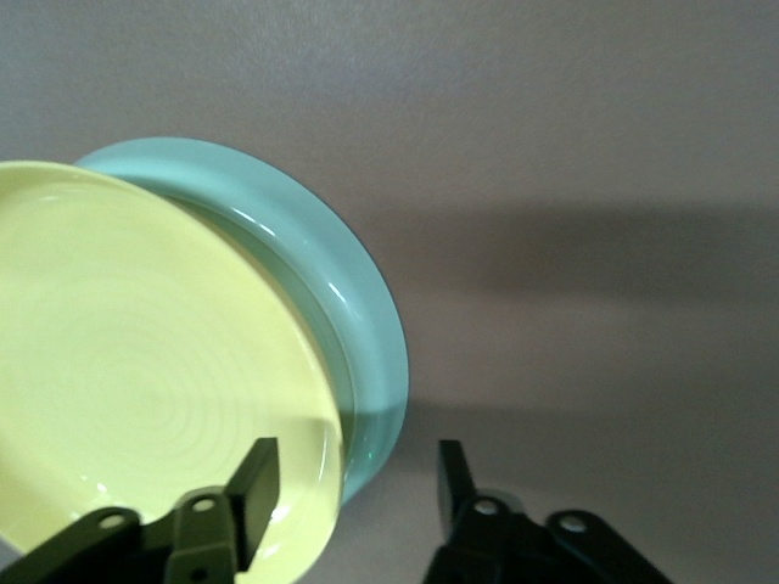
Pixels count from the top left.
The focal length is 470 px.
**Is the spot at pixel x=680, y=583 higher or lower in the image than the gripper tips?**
Lower.

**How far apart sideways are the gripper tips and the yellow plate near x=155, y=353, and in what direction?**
Left: 0.085 meters.

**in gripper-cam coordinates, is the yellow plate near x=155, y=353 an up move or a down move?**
Up.

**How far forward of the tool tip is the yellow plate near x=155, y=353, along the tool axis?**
0.032 meters.

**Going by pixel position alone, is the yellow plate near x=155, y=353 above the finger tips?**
Yes.

